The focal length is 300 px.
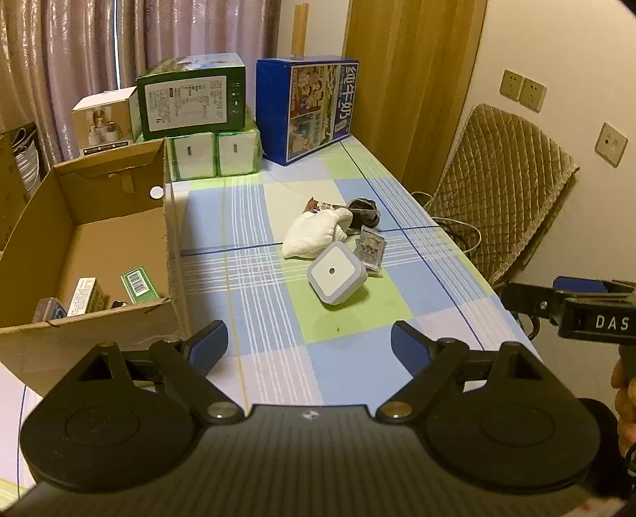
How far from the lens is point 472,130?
814 millimetres

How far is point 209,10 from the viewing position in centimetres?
96.6

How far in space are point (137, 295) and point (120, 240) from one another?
7.63 inches

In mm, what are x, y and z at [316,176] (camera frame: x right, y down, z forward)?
(-3, -170, 602)

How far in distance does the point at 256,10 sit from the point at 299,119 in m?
1.065

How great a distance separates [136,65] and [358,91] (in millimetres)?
1126

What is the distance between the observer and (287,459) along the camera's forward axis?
4.6cm

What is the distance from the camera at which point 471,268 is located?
453mm

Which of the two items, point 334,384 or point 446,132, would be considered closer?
point 334,384

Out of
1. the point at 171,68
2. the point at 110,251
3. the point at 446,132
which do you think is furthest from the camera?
the point at 446,132

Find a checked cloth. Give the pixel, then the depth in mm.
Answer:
(357, 358), 320 mm

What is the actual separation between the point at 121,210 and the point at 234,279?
10.34 inches

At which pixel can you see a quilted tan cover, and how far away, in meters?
(505, 179), 0.741 meters

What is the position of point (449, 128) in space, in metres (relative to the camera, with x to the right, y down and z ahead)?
(0.489, -0.476, 0.945)

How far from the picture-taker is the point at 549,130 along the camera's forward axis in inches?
23.58

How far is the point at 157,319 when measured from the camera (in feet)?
0.645

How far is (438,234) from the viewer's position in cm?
51.4

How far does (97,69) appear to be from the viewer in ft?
3.047

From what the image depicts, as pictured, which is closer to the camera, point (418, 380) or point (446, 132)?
point (418, 380)
